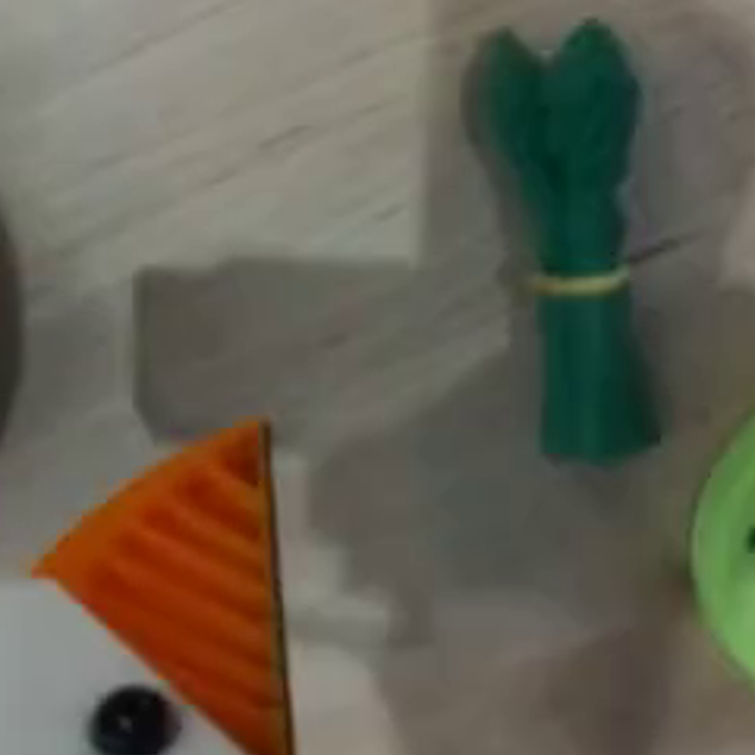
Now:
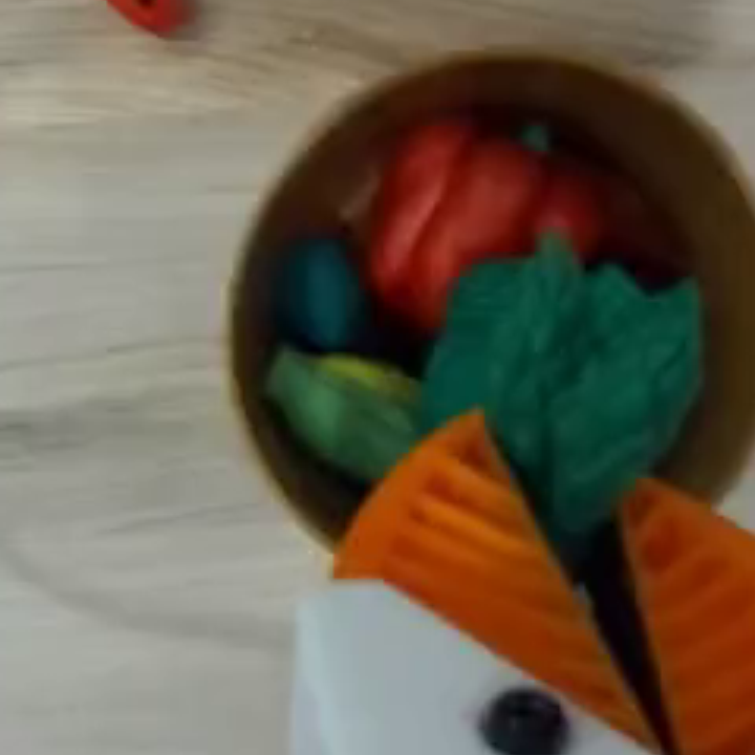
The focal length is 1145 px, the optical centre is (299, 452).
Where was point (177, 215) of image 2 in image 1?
out of view
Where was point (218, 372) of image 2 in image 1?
out of view
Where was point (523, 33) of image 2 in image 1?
out of view
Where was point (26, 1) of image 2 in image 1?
out of view
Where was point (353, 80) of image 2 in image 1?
out of view
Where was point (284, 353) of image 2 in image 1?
out of view
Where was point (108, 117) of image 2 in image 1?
out of view
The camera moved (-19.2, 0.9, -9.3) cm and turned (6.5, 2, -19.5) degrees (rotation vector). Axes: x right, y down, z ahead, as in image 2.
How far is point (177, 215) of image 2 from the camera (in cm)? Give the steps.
Match in image 1: out of view, so can't triangulate
Depth ≈ 37.8 cm
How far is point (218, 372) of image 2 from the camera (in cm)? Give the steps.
Match in image 1: out of view, so can't triangulate
Depth ≈ 38.7 cm
